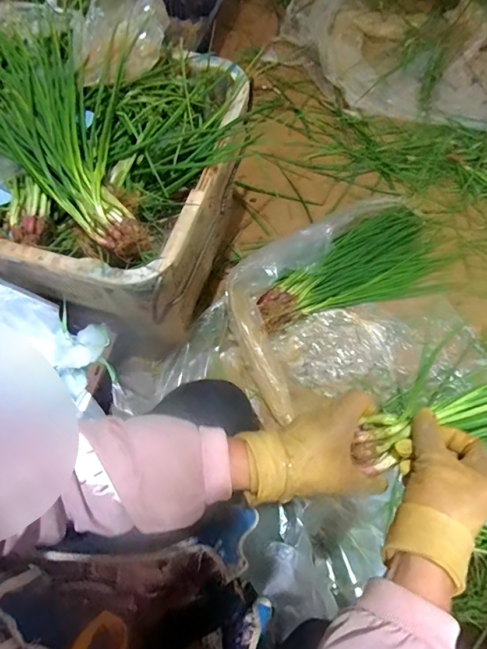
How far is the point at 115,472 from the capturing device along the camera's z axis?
0.329 meters

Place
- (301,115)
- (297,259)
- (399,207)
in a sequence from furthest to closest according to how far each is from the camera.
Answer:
(301,115)
(399,207)
(297,259)

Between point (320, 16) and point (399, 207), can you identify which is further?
point (320, 16)

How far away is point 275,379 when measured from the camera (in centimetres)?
77.6

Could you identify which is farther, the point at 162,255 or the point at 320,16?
the point at 320,16

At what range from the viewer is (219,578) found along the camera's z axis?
44.3cm

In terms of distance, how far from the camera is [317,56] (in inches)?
47.74

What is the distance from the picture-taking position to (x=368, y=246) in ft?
3.112

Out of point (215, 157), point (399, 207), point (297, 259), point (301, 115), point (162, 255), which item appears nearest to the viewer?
point (162, 255)

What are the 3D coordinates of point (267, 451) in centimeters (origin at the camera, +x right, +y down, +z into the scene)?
(2.0, 10.6, 35.0)

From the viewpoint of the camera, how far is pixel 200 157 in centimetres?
64.8

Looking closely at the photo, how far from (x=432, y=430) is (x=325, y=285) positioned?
0.590 m

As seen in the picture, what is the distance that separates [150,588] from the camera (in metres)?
0.389

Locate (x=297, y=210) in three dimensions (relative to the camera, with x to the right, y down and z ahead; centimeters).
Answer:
(13.6, -28.9, 105.7)

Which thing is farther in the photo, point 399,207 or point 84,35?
point 399,207

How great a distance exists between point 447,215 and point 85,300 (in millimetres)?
856

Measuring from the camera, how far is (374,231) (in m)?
0.965

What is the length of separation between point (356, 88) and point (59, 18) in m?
0.797

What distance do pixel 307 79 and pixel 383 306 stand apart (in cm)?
73.0

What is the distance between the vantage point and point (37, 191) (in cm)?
61.0

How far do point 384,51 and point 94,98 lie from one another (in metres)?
0.990

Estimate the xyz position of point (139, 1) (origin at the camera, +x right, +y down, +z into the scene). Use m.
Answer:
(-0.160, -0.498, 0.645)

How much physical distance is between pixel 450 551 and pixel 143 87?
0.727 meters
